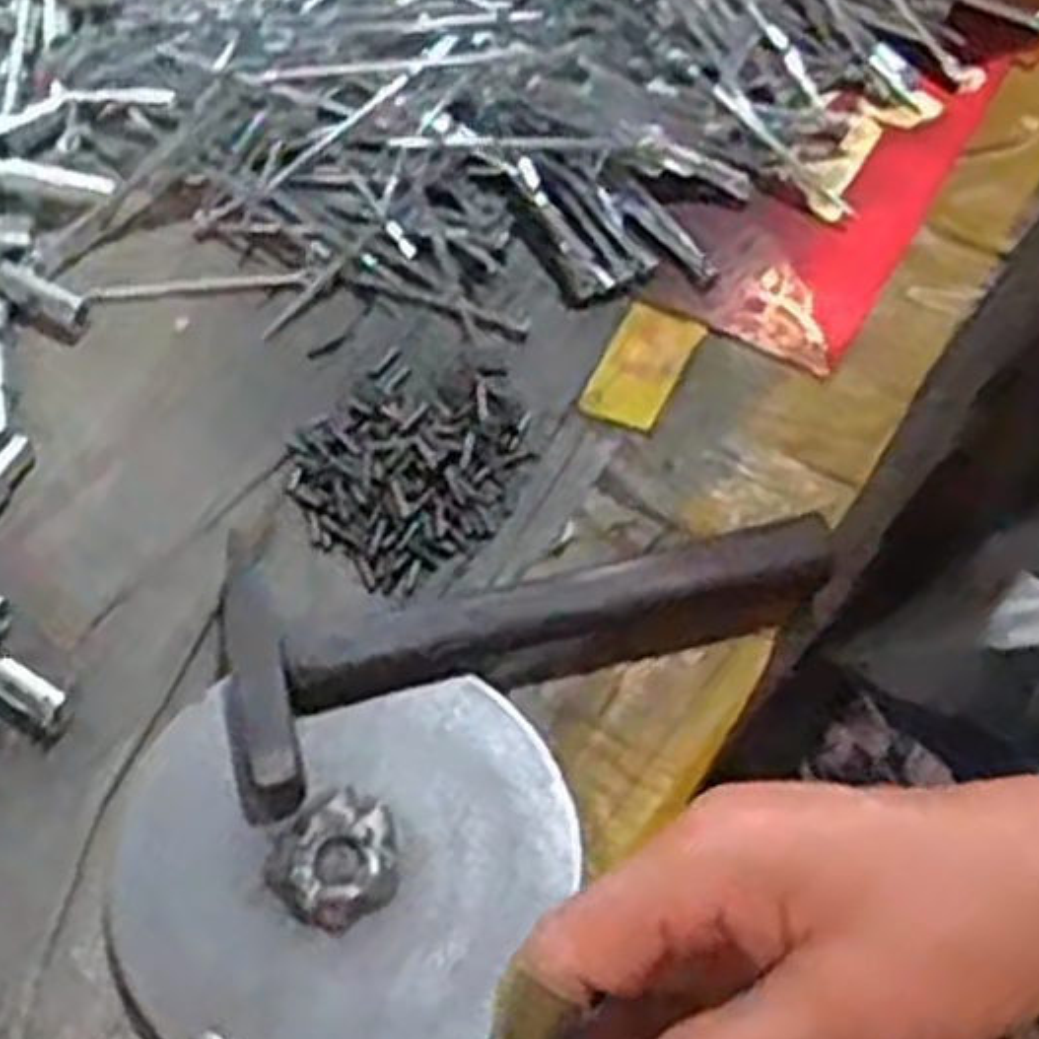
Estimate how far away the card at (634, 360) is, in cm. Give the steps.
Endpoints: (671, 313), (609, 424)
Actual size ≈ 4.0 cm
Apparent size = √((671 − 609)² + (424 − 313)²) = 127 px
Focal length ≈ 1480 px
Distance from the camera = focal length × actual size ÷ apparent size = 1480 × 4.0 ÷ 127 = 46.6 cm
